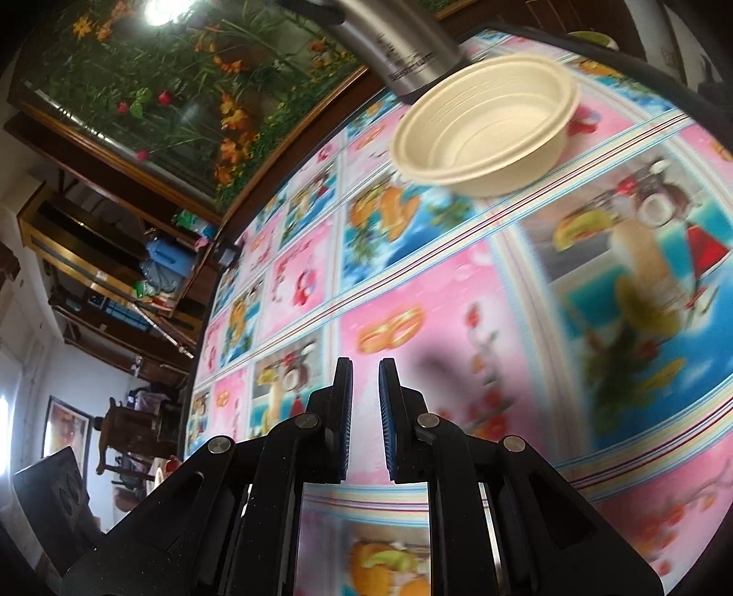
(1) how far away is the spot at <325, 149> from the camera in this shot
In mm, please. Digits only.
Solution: 450
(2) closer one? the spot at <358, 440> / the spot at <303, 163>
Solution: spot at <358, 440>
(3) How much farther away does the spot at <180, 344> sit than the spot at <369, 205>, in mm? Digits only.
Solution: 1616
